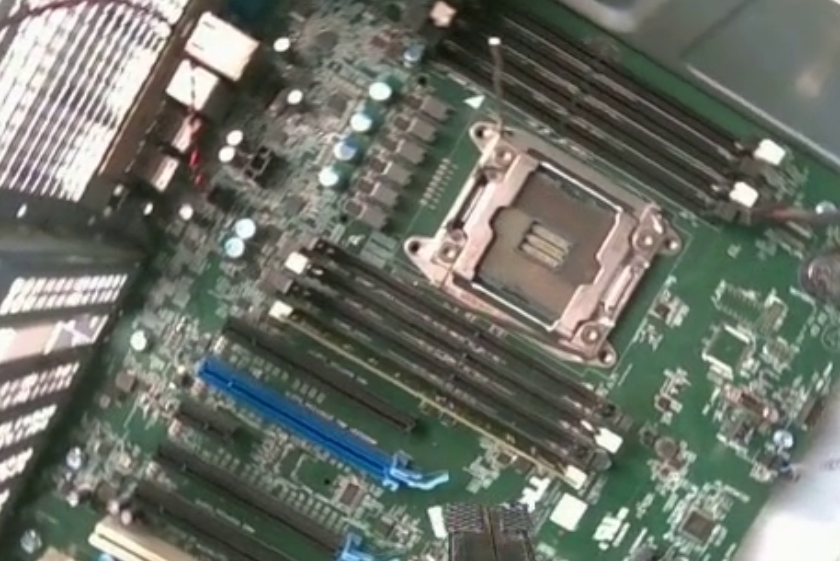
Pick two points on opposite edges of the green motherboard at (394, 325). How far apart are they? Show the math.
True size ≈ 29.3 cm
Edges: (163, 212), (762, 507)
Apparent size = √((762 − 163)² + (507 − 212)²) = 668 px
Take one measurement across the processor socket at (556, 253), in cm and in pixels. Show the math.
True size ≈ 8.5 cm
Edges: (458, 198), (631, 295)
Apparent size = √((631 − 458)² + (295 − 198)²) = 198 px
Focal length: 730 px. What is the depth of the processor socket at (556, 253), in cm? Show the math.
Distance from the camera = focal length × true size / apparent size = 730 × 8.5 / 198 = 31.3 cm
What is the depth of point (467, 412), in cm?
29.4
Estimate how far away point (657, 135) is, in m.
0.310
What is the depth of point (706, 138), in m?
0.311
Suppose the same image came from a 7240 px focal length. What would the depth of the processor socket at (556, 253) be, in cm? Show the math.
Distance from the camera = focal length × true size / apparent size = 7240 × 8.5 / 198 = 310.8 cm
